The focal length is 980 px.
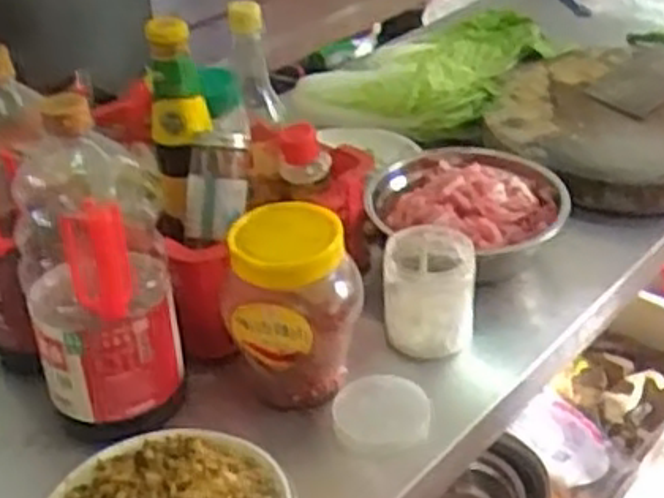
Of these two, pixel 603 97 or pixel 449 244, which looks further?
pixel 603 97

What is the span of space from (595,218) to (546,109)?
8.69 inches

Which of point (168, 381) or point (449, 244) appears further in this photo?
point (449, 244)

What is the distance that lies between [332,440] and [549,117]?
23.71 inches

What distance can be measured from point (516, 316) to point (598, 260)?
0.115 m

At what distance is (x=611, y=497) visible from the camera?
1560mm

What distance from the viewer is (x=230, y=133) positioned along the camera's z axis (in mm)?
975

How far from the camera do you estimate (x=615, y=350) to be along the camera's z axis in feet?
5.761

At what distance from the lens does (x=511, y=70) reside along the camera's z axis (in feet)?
4.567

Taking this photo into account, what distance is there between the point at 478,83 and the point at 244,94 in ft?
1.322

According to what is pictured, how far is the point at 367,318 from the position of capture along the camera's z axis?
1025 mm

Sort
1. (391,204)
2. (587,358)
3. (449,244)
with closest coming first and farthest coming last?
(449,244) → (391,204) → (587,358)

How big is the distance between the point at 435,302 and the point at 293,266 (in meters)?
0.165

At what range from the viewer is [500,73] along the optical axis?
1407 mm

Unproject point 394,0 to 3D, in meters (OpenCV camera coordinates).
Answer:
(0.155, -0.620, 2.422)

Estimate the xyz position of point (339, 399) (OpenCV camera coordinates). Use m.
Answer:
(0.007, 0.137, 0.903)

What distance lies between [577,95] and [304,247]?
2.100 ft

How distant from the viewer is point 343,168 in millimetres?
1063

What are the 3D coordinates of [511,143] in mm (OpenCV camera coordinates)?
(226, -133, 1215)

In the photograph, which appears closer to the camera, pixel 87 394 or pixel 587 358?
pixel 87 394

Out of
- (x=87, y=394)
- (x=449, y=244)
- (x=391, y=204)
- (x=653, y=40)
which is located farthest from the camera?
(x=653, y=40)

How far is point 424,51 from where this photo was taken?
1.352m

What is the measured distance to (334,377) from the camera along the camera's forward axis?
880 mm
